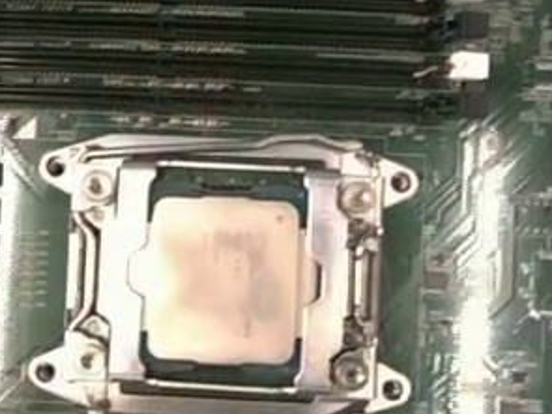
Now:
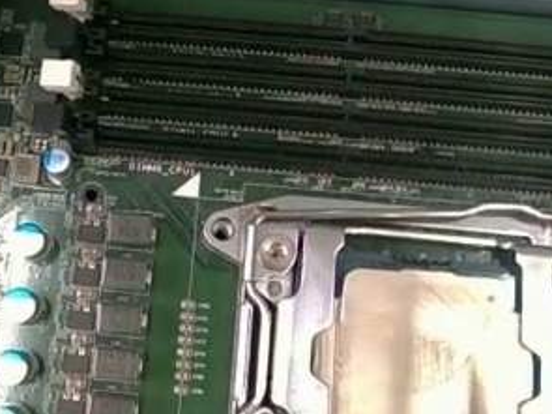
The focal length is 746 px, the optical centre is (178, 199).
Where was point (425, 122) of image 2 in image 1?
[233, 62]
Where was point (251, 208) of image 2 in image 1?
[79, 147]
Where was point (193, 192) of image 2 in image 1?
[30, 134]
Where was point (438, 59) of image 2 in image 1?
[245, 2]
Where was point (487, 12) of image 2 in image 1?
out of view
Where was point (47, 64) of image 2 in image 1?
out of view
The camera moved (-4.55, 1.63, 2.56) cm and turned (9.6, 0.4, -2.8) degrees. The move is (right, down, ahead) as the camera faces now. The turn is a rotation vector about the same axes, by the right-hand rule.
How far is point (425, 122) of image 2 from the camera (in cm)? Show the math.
In image 1: (233, 62)
Lens distortion: small
Corrected for the turn = (233, 62) rotated by (-9.6, -0.4, 2.8) degrees = (230, 191)
Disparity in x = 230 - 425 = -195 px
Pixels from centre = 230 - 178 = 52 px
Depth = (focal length × move right - pixels from centre × move ahead) / disparity = (746 × (-4.55) - 52 × 2.56) / (-195) = (-3394.3 - 133.12) / (-195) = -3527.42 / (-195) = 18.1 cm
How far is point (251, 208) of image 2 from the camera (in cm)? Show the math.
In image 1: (79, 147)
Lens distortion: small
Corrected for the turn = (79, 147) rotated by (-9.6, -0.4, 2.8) degrees = (73, 267)
Disparity in x = 73 - 251 = -178 px
Pixels from centre = 73 - 178 = -105 px
Depth = (focal length × move right - pixels from centre × move ahead) / disparity = (746 × (-4.55) - (-105) × 2.56) / (-178) = (-3394.3 - (-268.8)) / (-178) = -3125.5 / (-178) = 17.6 cm
